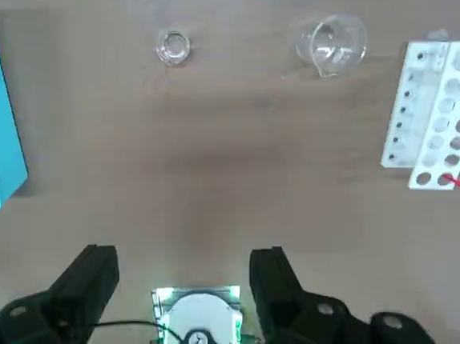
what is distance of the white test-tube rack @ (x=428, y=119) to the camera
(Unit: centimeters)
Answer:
45.2
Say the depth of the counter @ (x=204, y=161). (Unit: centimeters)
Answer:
58.4
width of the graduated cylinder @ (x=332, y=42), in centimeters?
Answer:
10.8
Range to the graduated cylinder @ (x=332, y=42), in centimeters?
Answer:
50.4
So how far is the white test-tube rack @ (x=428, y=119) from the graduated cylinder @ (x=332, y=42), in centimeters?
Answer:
18.5
